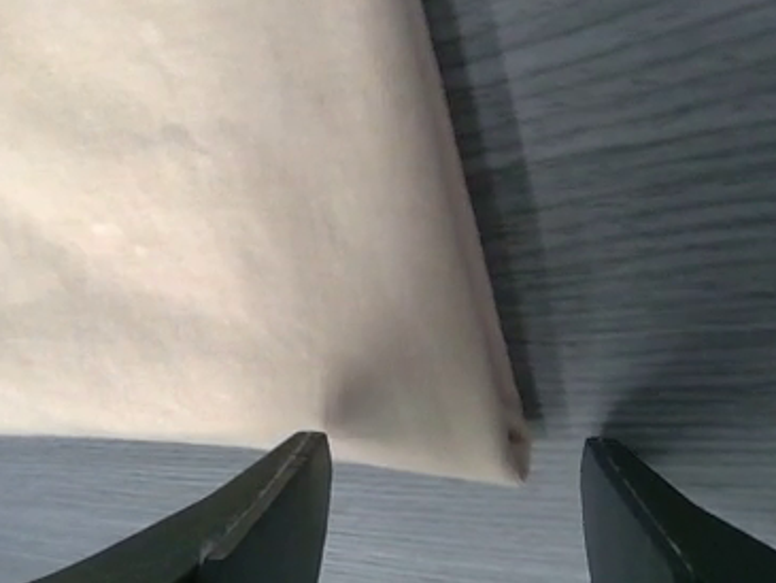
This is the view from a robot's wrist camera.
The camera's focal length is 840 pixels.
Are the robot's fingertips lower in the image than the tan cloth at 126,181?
Yes.

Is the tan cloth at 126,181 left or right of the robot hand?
Left.

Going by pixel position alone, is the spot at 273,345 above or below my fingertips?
Above.

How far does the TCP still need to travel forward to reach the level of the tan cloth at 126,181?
Roughly 5.7 centimeters.

